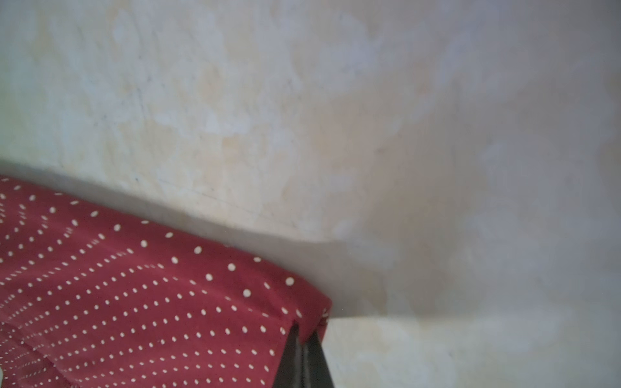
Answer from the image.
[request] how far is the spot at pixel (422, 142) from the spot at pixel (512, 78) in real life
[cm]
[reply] 2.3 cm
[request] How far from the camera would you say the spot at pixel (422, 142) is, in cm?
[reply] 6.4 cm
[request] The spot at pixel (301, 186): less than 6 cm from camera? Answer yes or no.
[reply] no
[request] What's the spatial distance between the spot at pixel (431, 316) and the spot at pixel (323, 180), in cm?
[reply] 6.2 cm
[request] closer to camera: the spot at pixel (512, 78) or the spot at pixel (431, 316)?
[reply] the spot at pixel (512, 78)
